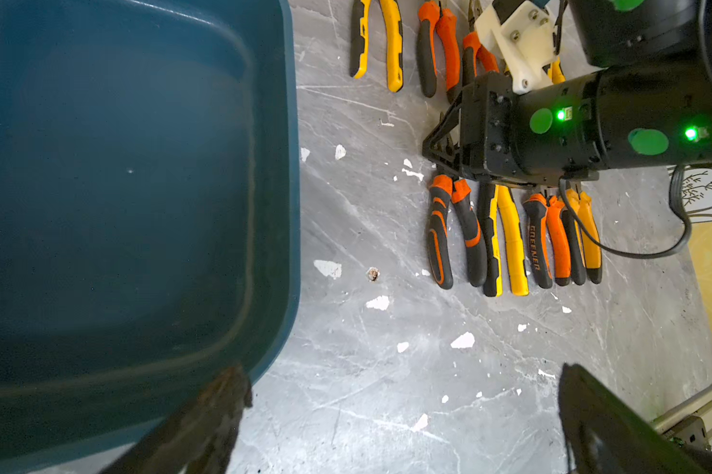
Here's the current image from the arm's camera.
left or right from the gripper to the teal storage box located at (110,170): Left.
jaw tips to the teal storage box located at (110,170) forward along the tool axis: 11 centimetres.
the teal storage box located at (110,170) vertical displacement from fingertip boresight, wrist camera: 2 centimetres up.
